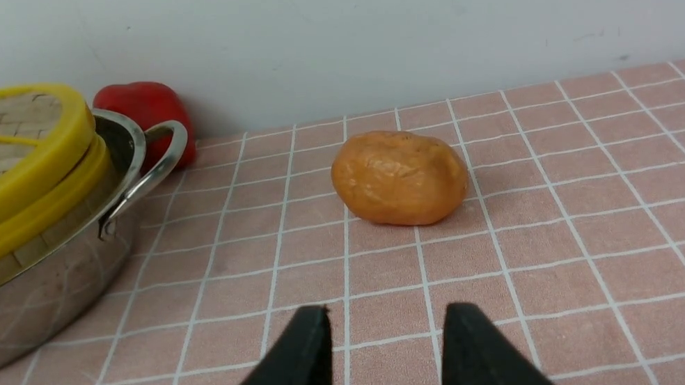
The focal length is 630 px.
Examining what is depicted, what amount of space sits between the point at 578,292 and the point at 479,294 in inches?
1.89

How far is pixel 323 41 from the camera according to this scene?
0.512 metres

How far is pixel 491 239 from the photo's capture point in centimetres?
36.0

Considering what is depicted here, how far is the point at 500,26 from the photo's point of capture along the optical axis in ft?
1.656

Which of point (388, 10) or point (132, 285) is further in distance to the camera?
point (388, 10)

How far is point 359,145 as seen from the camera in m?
0.383

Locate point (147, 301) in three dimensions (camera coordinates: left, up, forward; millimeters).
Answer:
(113, -63, 368)

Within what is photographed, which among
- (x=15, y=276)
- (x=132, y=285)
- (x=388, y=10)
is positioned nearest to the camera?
(x=15, y=276)

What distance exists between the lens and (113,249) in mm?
361

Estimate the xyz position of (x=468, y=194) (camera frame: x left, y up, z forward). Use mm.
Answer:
(-81, -1, 401)

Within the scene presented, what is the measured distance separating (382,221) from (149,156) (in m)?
0.157

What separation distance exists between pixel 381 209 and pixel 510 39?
22.6 cm

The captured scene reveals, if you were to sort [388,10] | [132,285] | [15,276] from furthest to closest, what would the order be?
1. [388,10]
2. [132,285]
3. [15,276]

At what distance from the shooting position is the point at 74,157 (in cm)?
34.1

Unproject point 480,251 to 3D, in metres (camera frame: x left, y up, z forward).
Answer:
(-0.077, -0.033, 0.352)

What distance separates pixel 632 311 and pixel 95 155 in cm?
29.5

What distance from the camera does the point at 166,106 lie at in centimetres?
50.9

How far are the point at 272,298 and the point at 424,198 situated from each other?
0.334 ft

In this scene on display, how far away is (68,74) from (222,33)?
5.44 inches

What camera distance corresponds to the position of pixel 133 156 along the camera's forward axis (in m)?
0.373

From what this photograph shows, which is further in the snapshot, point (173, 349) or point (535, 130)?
point (535, 130)

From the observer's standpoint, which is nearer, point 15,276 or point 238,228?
point 15,276

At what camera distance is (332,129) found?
52.2 cm
